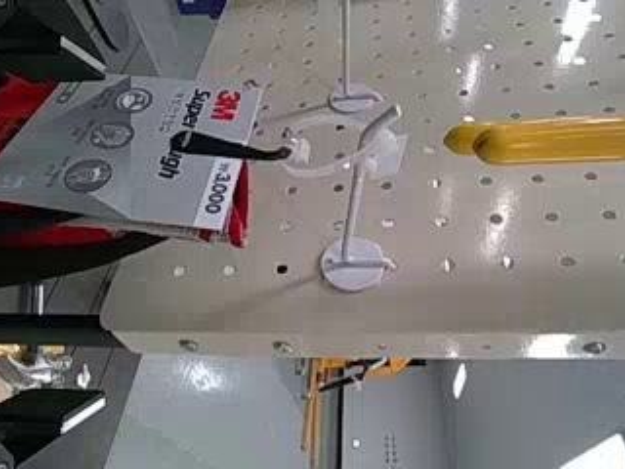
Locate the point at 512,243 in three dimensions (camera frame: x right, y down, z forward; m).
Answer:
(0.104, 0.005, 0.219)

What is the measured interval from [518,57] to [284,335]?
0.893ft

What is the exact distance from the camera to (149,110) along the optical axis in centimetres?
16.9

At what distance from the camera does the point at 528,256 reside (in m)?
0.21

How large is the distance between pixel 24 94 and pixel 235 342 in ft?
0.48

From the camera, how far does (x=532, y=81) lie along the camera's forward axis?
0.30m

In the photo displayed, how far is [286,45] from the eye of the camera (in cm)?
37.3

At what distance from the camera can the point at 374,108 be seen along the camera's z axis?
30.2 cm

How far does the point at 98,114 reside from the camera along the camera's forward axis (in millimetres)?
166

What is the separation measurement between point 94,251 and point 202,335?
0.242 feet

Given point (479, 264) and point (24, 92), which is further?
point (479, 264)

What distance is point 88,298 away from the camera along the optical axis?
0.63 metres

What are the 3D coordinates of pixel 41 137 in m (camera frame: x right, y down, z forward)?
(-0.100, -0.036, 0.156)

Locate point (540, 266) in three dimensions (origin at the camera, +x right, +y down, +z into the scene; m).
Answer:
(0.113, 0.016, 0.209)

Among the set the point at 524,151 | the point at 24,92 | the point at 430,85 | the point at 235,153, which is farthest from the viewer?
the point at 430,85

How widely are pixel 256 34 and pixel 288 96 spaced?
11.2 centimetres

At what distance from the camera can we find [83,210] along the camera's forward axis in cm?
13.8

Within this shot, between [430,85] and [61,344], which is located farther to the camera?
[430,85]

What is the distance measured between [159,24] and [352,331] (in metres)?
2.68

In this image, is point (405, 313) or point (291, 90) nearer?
point (405, 313)

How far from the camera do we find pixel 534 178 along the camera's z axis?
24.4 centimetres

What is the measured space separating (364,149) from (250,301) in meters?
0.11

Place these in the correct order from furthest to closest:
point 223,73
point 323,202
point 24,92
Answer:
point 223,73 → point 323,202 → point 24,92
